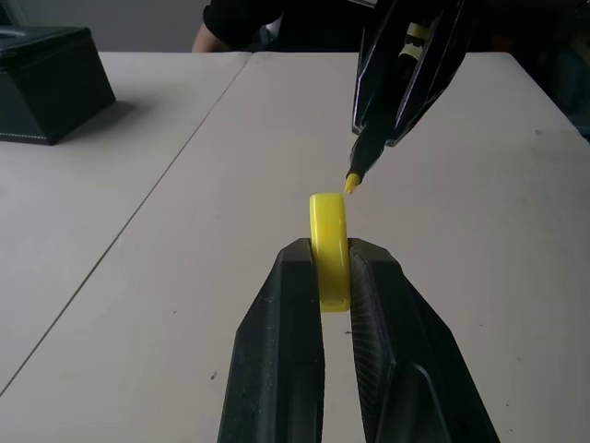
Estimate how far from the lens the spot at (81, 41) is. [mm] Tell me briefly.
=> Roughly 390 millimetres.
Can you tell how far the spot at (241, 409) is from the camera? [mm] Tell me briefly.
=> Roughly 56 millimetres.
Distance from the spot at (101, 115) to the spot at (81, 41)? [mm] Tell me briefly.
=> Approximately 79 millimetres.
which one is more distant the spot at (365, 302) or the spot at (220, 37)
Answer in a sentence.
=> It would be the spot at (220, 37).
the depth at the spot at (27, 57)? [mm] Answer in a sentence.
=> The depth is 333 millimetres.
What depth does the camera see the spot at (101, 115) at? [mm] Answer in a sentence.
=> The camera is 412 millimetres from the spot at (101, 115).
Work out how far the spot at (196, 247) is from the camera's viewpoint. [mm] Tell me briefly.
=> Maybe 245 millimetres.
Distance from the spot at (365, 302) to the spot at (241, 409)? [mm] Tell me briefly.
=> About 31 millimetres, straight-line.
